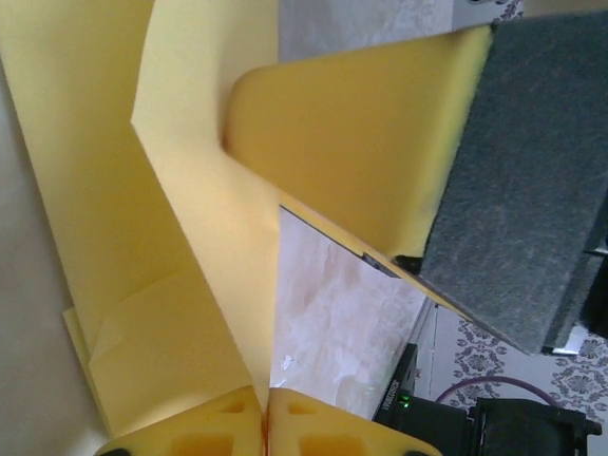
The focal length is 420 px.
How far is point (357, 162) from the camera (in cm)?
6.3
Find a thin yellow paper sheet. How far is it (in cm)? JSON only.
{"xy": [158, 353], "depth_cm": 9.2}
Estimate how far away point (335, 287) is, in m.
0.22
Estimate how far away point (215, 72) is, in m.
0.07
